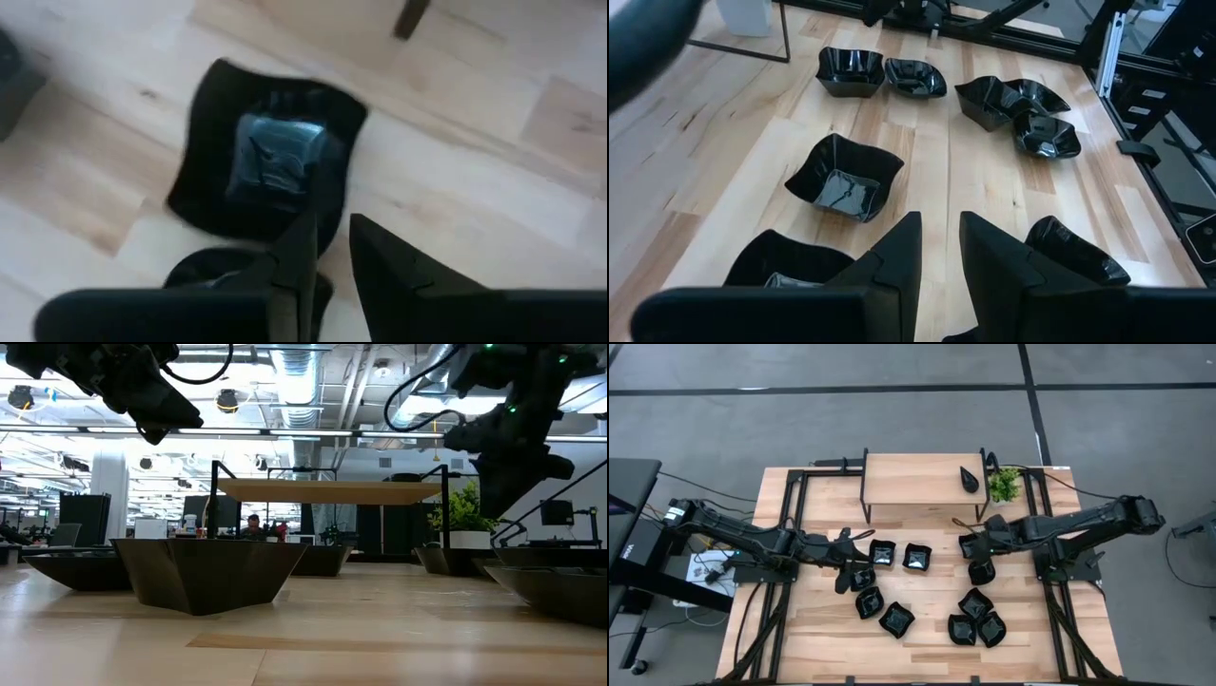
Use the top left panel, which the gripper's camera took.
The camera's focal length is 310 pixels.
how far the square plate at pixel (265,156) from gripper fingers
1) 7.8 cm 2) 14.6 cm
1

